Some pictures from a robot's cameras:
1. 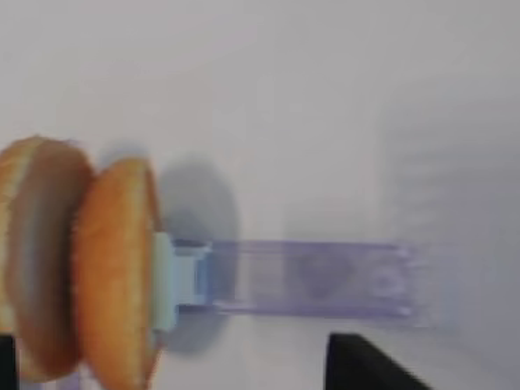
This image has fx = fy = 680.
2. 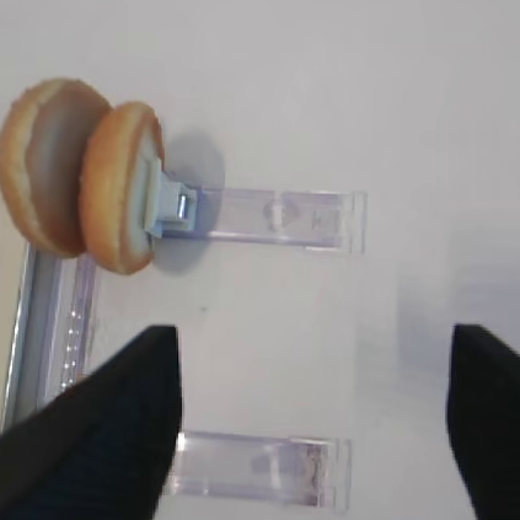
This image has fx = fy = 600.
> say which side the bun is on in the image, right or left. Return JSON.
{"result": "left"}
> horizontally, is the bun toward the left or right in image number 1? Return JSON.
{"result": "left"}
